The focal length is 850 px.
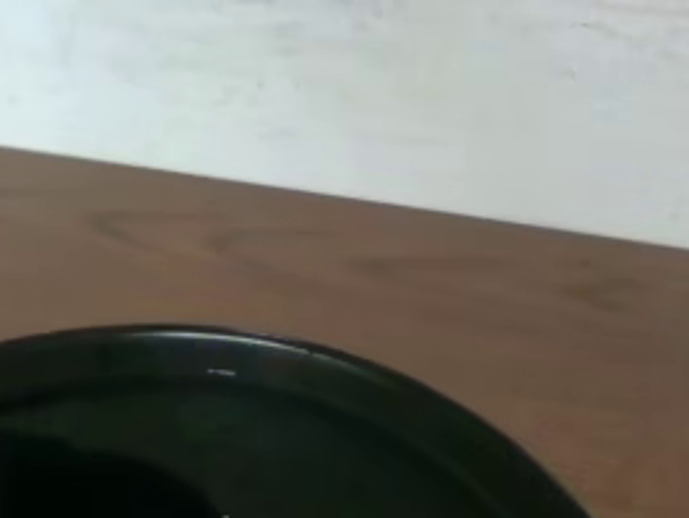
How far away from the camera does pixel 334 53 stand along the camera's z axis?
1.924 feet

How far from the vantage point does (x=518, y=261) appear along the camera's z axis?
22.01 inches

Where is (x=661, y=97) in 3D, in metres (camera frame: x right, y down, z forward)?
(0.200, -0.101, 0.551)

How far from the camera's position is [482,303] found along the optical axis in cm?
50.7

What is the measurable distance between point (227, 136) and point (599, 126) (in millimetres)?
263

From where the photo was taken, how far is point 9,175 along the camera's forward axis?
0.635 m

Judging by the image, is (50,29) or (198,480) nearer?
(198,480)

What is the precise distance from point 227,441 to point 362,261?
205mm

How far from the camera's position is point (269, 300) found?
495mm

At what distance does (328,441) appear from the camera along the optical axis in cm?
37.1

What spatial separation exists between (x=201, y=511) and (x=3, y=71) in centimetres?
46.2

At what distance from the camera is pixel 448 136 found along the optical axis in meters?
0.593

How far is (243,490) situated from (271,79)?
0.346 m

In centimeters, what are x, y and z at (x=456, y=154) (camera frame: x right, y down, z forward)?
(7.7, -7.2, 59.7)

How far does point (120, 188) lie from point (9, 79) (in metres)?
0.136

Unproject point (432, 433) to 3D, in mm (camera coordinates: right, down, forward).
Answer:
(38, 77, 371)

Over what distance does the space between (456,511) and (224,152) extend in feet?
1.235

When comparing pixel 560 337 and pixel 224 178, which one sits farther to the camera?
pixel 224 178

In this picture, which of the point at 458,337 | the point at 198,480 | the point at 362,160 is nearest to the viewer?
the point at 198,480

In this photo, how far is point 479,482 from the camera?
348 mm

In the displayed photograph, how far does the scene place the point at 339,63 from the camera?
0.590 metres

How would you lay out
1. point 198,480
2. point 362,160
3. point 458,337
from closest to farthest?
point 198,480 → point 458,337 → point 362,160

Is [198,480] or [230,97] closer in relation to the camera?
[198,480]
